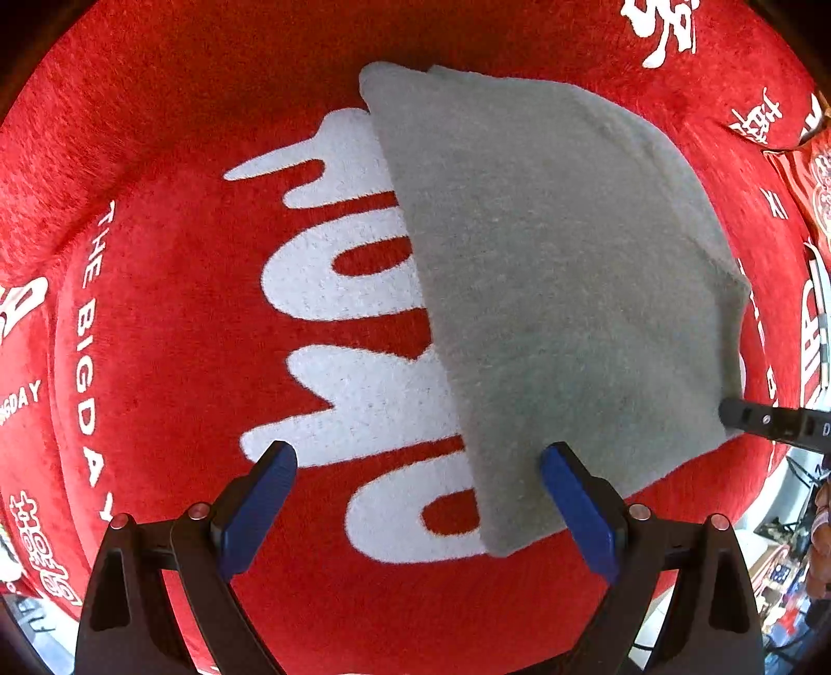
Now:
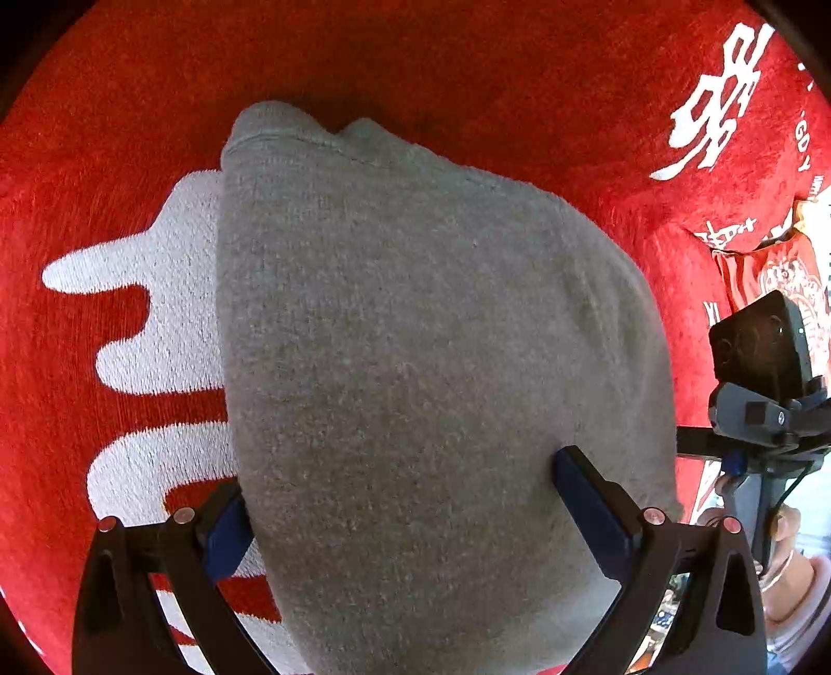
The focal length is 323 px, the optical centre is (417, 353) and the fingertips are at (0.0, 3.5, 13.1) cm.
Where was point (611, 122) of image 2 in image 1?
[584, 29]
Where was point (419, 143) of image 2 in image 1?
[472, 70]
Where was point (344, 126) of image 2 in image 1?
[426, 71]
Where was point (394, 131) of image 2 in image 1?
[455, 67]
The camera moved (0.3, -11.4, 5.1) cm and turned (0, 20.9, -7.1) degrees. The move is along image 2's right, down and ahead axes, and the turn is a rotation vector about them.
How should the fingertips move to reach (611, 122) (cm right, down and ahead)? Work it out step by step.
In image 1: (584, 29)
Lens distortion: too large to triangulate
Estimated depth ~ 11.9 cm
Right of the camera ~ 10.7 cm
Down from the camera ~ -12.7 cm
From the fingertips = (right, down, depth) - fingertips = (10.7, -12.7, 11.9) - (0.0, 3.5, 13.1) = (10.7, -16.2, -1.2) cm
Between the fingers? no
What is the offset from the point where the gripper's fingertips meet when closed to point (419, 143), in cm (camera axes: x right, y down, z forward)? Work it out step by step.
In image 1: (472, 70)
Lens distortion: too large to triangulate
Estimated depth ~ 14.6 cm
Right of the camera ~ 0.1 cm
Down from the camera ~ -11.2 cm
From the fingertips = (right, down, depth) - fingertips = (0.1, -11.2, 14.6) - (0.0, 3.5, 13.1) = (0.1, -14.7, 1.5) cm
Between the fingers? no
